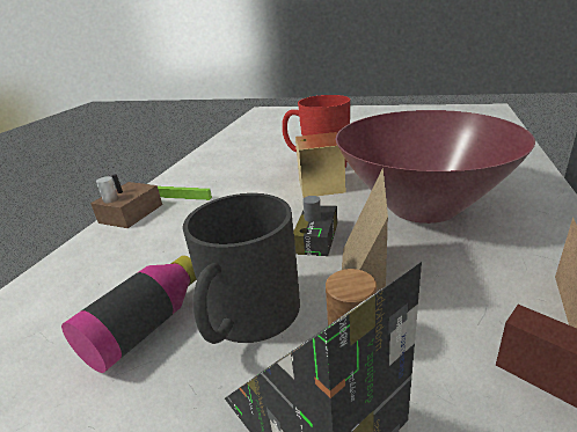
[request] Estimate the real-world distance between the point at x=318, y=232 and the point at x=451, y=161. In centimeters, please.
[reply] 25.2 centimeters.
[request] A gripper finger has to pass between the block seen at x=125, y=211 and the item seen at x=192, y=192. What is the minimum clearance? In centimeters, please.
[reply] 1.9 centimeters.
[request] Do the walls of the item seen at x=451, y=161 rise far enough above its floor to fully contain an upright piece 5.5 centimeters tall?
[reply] Yes.
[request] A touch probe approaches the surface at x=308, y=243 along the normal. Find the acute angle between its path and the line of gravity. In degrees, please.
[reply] 90 degrees.
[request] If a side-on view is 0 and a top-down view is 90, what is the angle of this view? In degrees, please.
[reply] 29 degrees.
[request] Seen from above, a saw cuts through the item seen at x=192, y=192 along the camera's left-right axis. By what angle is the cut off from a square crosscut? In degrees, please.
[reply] 70 degrees.
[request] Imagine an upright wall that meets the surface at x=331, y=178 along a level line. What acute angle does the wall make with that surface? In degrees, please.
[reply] 0 degrees.
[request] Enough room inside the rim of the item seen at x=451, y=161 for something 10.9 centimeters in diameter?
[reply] Yes.
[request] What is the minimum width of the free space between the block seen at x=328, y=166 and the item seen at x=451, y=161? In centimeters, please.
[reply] 1.2 centimeters.
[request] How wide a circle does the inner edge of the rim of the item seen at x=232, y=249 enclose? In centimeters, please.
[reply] 8.5 centimeters.
